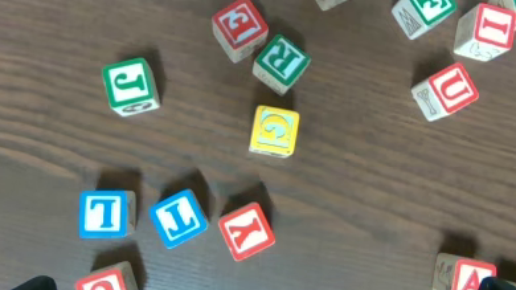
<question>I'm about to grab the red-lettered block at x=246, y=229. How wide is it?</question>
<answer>About 3.1 centimetres, judging by the image.</answer>
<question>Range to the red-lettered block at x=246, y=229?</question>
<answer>That's 28.6 centimetres.</answer>
